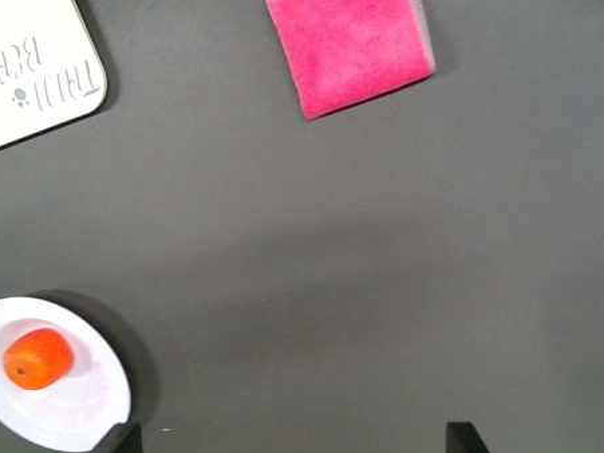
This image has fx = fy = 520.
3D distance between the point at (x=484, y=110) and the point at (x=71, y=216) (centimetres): 44.4
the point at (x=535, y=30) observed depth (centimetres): 42.7
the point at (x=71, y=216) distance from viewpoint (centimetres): 58.4
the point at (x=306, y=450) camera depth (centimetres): 61.5
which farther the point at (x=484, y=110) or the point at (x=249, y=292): point at (x=249, y=292)
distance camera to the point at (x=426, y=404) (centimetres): 55.8
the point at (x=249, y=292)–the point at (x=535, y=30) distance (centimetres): 36.7
